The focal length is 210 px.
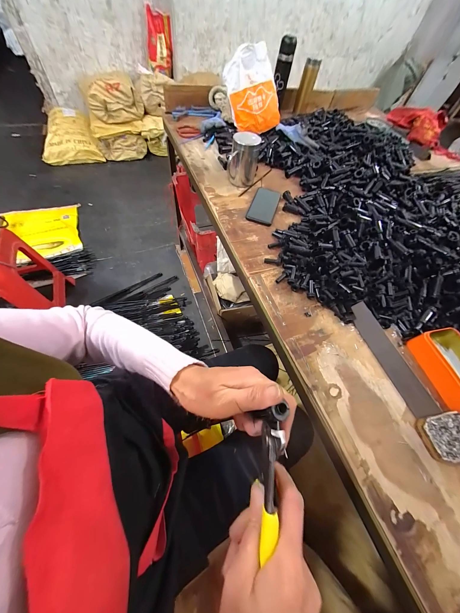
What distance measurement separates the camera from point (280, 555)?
163 millimetres

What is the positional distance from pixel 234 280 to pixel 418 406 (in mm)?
778

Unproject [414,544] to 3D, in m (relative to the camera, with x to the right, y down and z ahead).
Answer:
(0.239, 0.309, 0.287)

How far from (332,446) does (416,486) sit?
117 mm

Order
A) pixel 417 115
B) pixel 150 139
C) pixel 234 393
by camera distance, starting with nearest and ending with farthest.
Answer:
pixel 234 393 → pixel 417 115 → pixel 150 139

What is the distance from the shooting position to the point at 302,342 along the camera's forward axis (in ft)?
1.378

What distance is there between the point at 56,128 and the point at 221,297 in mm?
2011

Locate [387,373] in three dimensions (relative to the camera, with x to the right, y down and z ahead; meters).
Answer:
(0.295, 0.125, 0.408)

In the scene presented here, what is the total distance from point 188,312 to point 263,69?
1056mm

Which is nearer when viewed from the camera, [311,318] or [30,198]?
[311,318]

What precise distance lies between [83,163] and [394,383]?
2.453 meters

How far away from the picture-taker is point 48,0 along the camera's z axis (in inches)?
53.66

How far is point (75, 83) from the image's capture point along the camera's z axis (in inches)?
64.73

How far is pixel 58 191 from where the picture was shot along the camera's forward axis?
5.392ft

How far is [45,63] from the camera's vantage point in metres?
1.572

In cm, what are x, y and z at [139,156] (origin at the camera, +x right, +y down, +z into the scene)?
(-80.6, -133.5, 186.4)

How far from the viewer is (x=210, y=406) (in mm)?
207

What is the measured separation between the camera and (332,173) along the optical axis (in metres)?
0.673

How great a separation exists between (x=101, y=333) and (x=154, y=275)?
42.58 inches

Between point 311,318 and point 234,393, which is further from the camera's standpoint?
point 311,318

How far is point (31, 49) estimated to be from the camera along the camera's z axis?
1.487m

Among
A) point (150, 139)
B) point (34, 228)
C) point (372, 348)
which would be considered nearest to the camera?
point (372, 348)

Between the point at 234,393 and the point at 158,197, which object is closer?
the point at 234,393
